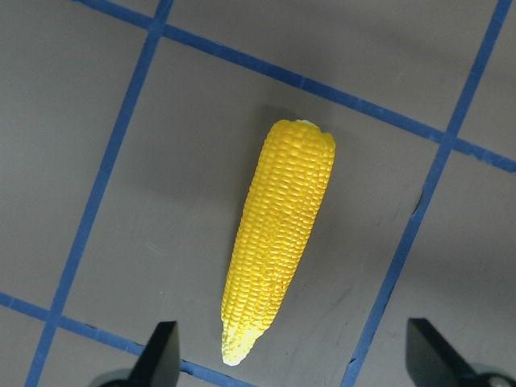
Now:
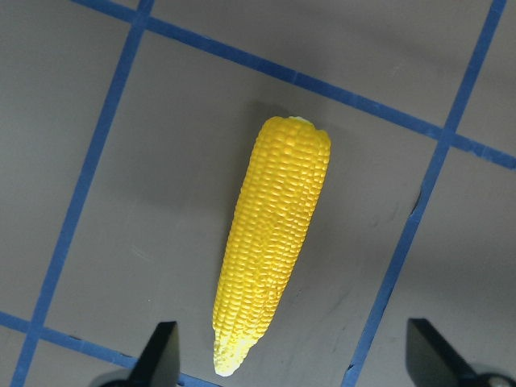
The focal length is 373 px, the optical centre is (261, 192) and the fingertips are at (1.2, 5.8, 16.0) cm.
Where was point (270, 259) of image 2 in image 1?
[276, 254]
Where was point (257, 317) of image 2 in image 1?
[263, 309]
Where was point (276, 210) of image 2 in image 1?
[283, 208]
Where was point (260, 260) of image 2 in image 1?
[266, 255]
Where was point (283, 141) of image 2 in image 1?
[290, 143]
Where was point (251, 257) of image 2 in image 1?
[258, 252]
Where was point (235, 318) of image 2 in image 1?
[242, 309]
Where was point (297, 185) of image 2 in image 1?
[303, 184]
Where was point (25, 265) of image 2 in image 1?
[45, 257]
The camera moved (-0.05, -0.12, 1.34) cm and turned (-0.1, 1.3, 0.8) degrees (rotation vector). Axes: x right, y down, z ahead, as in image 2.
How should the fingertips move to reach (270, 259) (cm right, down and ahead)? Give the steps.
In image 1: (276, 254)
Lens distortion: small
Without the rotation = (276, 254) rotated by (0.1, -1.3, -0.8) degrees = (268, 253)
Disparity in y = 253 - 259 = -6 px, too small to triangulate
Depth by eye ≈ 23.2 cm
Right of the camera = (x - centre x) × depth / focal length = (270 - 261) × 23.2 / 373 = 0.6 cm
Down from the camera = (y - centre y) × depth / focal length = (259 - 192) × 23.2 / 373 = 4.2 cm
From the fingertips = (right, down, depth) - fingertips = (0.6, 4.2, 23.2) - (1.2, 5.8, 16.0) = (-0.6, -1.6, 7.2) cm
Is that point where the fingertips would close? no
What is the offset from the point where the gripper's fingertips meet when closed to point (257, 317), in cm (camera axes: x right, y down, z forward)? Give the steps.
In image 1: (263, 309)
Lens distortion: small
Without the rotation = (263, 309) rotated by (0.1, -1.3, -0.8) degrees = (256, 308)
Disparity in y = 308 - 317 = -9 px, too small to triangulate
Depth by eye ≈ 23.9 cm
Right of the camera = (x - centre x) × depth / focal length = (257 - 261) × 23.9 / 373 = -0.3 cm
Down from the camera = (y - centre y) × depth / focal length = (317 - 192) × 23.9 / 373 = 8.0 cm
From the fingertips = (right, down, depth) - fingertips = (-0.3, 8.0, 23.9) - (1.2, 5.8, 16.0) = (-1.5, 2.2, 7.9) cm
Is that point where the fingertips would close? no
